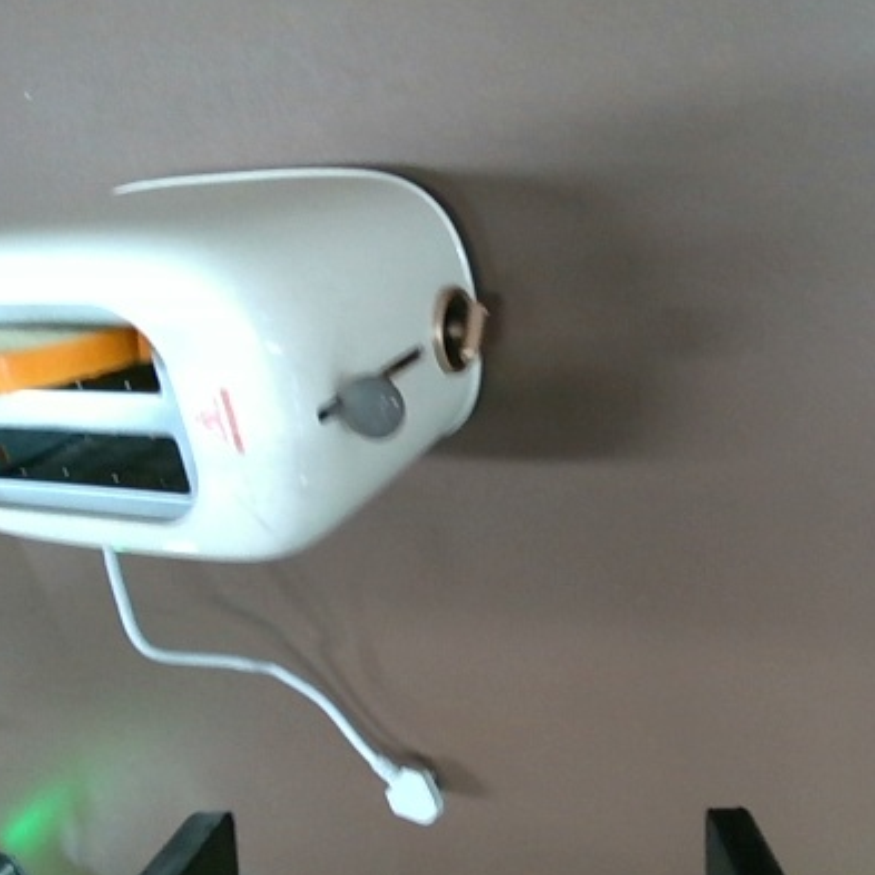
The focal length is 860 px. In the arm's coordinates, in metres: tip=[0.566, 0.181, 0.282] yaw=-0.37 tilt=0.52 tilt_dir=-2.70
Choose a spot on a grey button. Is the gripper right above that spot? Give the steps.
Grey button: pixel (370, 401)
Spot straight below the gripper: (743, 348)
Offset right in the picture ≈ -0.105 m
Offset up in the picture ≈ 0.014 m (measured parallel to the ground, though from here the point appears below the landing spot)
Picture right, in the arm's axes = (cos(yaw), sin(yaw)) = (cos(-0.37), sin(-0.37)) = (0.932, -0.362)
Picture up, in the arm's axes = (-sin(yaw), cos(yaw)) = (0.362, 0.932)
Move = offset right × picture right + offset up × picture up = -0.105 × (0.932, -0.362) + 0.014 × (0.362, 0.932) = (-0.093, 0.051) m
Goal = tip + move = (0.566, 0.181) + (-0.093, 0.051) = (0.473, 0.232) m
Distance to move = √((-0.093)² + 0.051²) = 0.106 m
Lined up (within 0.02 m)? 0.106 ≥ 0.02, so no
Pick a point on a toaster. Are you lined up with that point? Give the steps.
Toaster: pixel (190, 359)
Spot straight below the gripper: (743, 348)
Offset right in the picture ≈ -0.160 m
Offset up in the picture ≈ 0.031 m
Picture right, in the arm's axes = (cos(yaw), sin(yaw)) = (cos(-0.37), sin(-0.37)) = (0.932, -0.362)
Picture up, in the arm's axes = (-sin(yaw), cos(yaw)) = (0.362, 0.932)
Move = offset right × picture right + offset up × picture up = -0.160 × (0.932, -0.362) + 0.031 × (0.362, 0.932) = (-0.138, 0.087) m
Goal = tip + move = (0.566, 0.181) + (-0.138, 0.087) = (0.428, 0.268) m
Distance to move = √((-0.138)² + 0.087²) = 0.163 m
Lined up (within 0.02 m)? 0.163 ≥ 0.02, so no
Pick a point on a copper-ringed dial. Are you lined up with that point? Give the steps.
Copper-ringed dial: pixel (461, 330)
Spot straight below the gripper: (743, 348)
Offset right in the picture ≈ -0.119 m
Offset up in the picture ≈ 0.009 m
Picture right, in the arm's axes = (cos(yaw), sin(yaw)) = (cos(-0.37), sin(-0.37)) = (0.932, -0.362)
Picture up, in the arm's axes = (-sin(yaw), cos(yaw)) = (0.362, 0.932)
Move = offset right × picture right + offset up × picture up = -0.119 × (0.932, -0.362) + 0.009 × (0.362, 0.932) = (-0.108, 0.051) m
Goal = tip + move = (0.566, 0.181) + (-0.108, 0.051) = (0.458, 0.232) m
Distance to move = √((-0.108)² + 0.051²) = 0.119 m
Lined up (within 0.02 m)? 0.119 ≥ 0.02, so no
